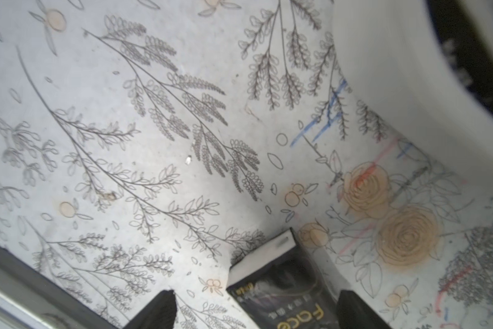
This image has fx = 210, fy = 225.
how far r the fingers from the black packet @ (286, 299)

Measured at the fingertips, my distance to the black packet @ (286, 299) is 2.2 centimetres.

